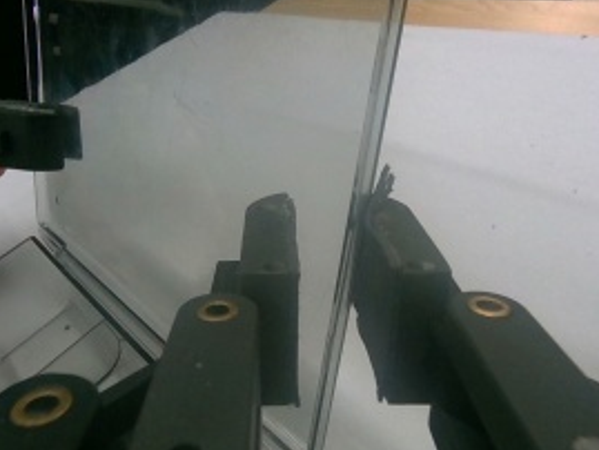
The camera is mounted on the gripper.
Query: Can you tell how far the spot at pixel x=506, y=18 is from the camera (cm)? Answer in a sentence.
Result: The distance from the camera to the spot at pixel x=506, y=18 is 39.7 cm.
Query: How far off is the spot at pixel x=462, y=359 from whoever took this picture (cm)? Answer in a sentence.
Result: The spot at pixel x=462, y=359 is at a depth of 6.5 cm.
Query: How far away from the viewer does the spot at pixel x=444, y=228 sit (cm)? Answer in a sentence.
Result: The depth of the spot at pixel x=444, y=228 is 22.0 cm.
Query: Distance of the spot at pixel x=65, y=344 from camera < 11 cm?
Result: no
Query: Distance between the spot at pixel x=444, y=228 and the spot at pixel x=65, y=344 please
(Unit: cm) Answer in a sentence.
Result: The 3D distance between the spot at pixel x=444, y=228 and the spot at pixel x=65, y=344 comes to 18.4 cm.
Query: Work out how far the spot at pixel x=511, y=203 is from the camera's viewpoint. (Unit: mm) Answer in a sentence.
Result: The distance between the lens and the spot at pixel x=511, y=203 is 221 mm.
